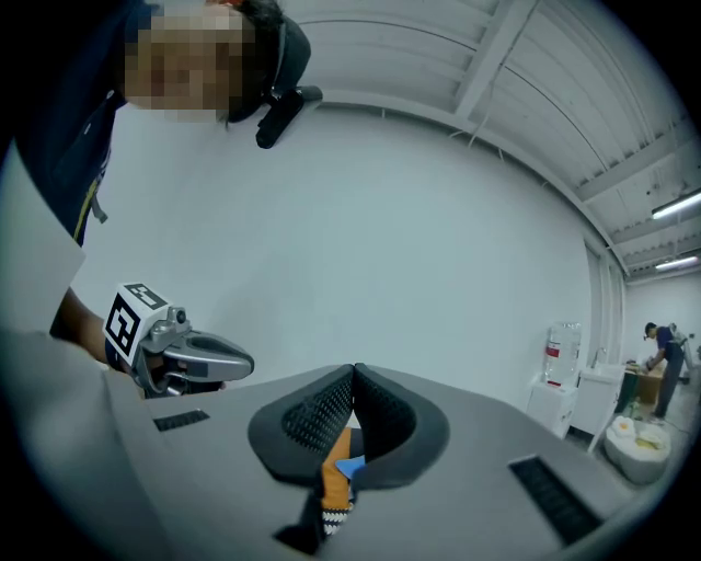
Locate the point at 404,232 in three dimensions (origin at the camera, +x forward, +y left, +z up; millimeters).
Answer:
(857, -279, 262)

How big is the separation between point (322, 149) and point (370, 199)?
21.12 inches

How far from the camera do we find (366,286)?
2.599 ft

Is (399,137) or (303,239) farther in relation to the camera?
(399,137)

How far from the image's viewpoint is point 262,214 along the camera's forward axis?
83.3cm

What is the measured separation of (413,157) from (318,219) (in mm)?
838

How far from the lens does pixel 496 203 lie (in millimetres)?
966

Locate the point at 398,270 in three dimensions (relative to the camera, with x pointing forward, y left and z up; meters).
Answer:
(0.816, -0.226, 0.055)

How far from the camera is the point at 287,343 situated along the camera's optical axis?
0.723 metres

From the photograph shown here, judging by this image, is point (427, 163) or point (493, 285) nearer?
point (493, 285)

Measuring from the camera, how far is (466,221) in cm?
90.3

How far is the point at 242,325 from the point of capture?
72.3cm

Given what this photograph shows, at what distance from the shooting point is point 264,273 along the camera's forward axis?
2.542ft

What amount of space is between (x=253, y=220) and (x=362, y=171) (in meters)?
0.713

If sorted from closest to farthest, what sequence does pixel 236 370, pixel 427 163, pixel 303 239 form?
pixel 236 370, pixel 303 239, pixel 427 163

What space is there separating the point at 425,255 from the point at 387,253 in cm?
21.4

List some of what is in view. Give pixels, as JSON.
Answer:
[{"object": "water dispenser", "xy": [562, 352]}]

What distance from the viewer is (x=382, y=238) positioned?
843 millimetres
